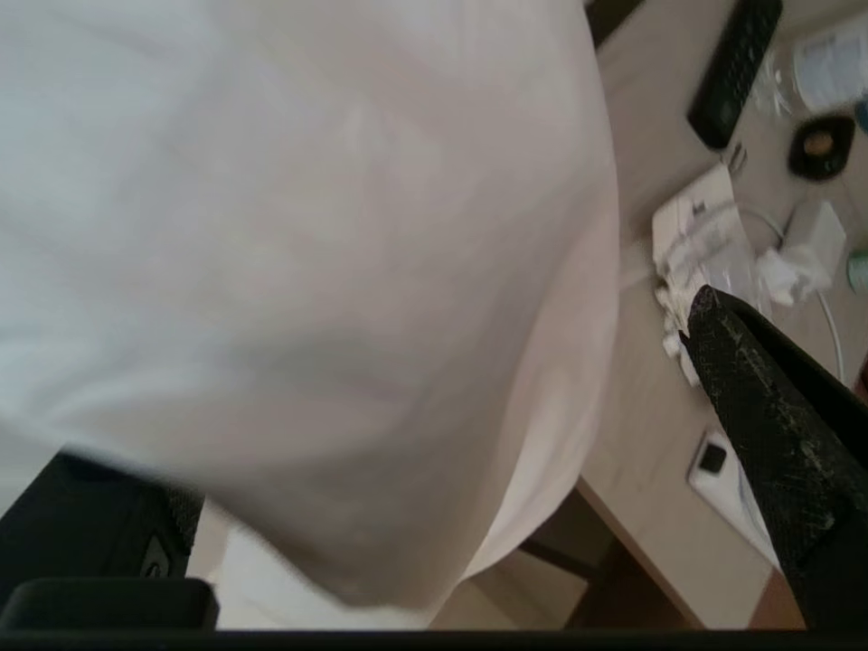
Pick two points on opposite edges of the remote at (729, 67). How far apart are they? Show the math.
Actual size: about 4.4 cm
Opposite edges: (710, 60), (755, 78)
Apparent size = sqrt((755 - 710)^2 + (78 - 60)^2) = 48 px
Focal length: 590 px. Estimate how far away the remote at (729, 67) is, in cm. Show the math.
Depth = focal length * actual size / apparent size = 590 * 4.4 / 48 = 54.1 cm
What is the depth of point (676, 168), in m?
0.49
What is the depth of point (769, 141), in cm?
55.9
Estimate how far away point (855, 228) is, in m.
0.65
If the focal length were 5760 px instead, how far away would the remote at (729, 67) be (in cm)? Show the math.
Depth = focal length * actual size / apparent size = 5760 * 4.4 / 48 = 528.0 cm
